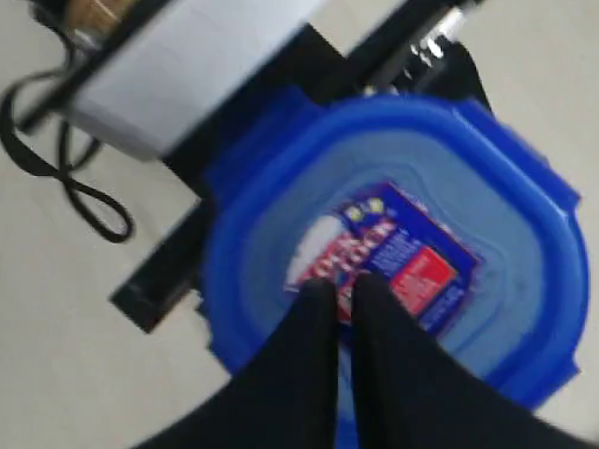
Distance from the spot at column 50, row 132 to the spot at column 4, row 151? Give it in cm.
~2.9 cm

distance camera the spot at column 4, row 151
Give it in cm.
The spot at column 4, row 151 sits about 35.4 cm away.

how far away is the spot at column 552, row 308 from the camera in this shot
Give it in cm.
12.8 cm or so.

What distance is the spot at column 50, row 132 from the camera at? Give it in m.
I'd estimate 0.354 m.

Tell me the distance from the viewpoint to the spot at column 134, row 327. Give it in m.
Close to 0.328 m.

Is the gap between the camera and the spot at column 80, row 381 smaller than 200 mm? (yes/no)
no

